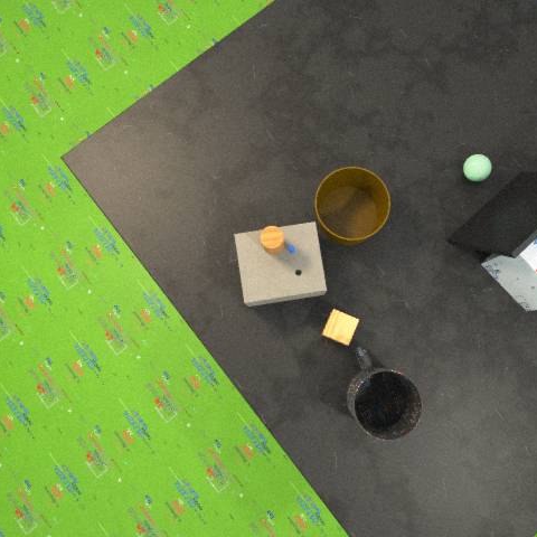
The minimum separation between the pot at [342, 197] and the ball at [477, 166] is 14.5 cm.
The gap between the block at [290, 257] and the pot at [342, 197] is 0.6 cm.
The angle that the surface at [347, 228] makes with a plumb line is 90°.
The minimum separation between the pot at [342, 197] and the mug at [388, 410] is 15.5 cm.
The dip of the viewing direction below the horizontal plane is 82°.
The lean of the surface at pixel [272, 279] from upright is 90°.
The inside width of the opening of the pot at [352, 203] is 10.8 cm.
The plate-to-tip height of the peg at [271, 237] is 5.4 cm.
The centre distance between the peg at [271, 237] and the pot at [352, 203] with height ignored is 13.2 cm.
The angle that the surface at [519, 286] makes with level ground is 90°.
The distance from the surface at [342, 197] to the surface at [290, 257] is 15.9 cm.
